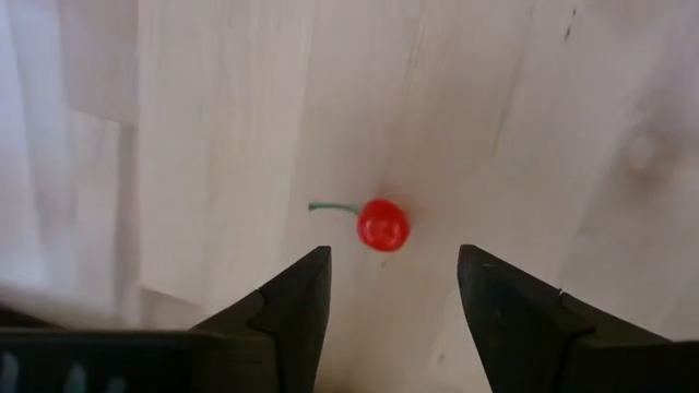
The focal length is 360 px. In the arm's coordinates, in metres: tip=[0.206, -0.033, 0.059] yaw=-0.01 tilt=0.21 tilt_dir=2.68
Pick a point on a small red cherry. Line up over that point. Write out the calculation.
Small red cherry: pixel (381, 225)
Spot straight below the gripper: (398, 214)
Error right in the image ≈ -0.007 m
Error up in the image ≈ -0.005 m
Image right, in the arm's axes = (cos(yaw), sin(yaw)) = (cos(-0.01), sin(-0.01)) = (1.000, -0.010)
Image up, in the arm's axes = (-sin(yaw), cos(yaw)) = (0.010, 1.000)
Move = error right * image right + error up * image up = -0.007 * (1.000, -0.010) + (-0.005) * (0.010, 1.000) = (-0.007, -0.005) m
New position = tip + move = (0.206, -0.033) + (-0.007, -0.005) = (0.199, -0.038) m
Length of the move = sqrt((-0.007)^2 + (-0.005)^2) = 0.009 m
Lined up to begin with (within 0.02 m)? 0.009 < 0.02, so yes
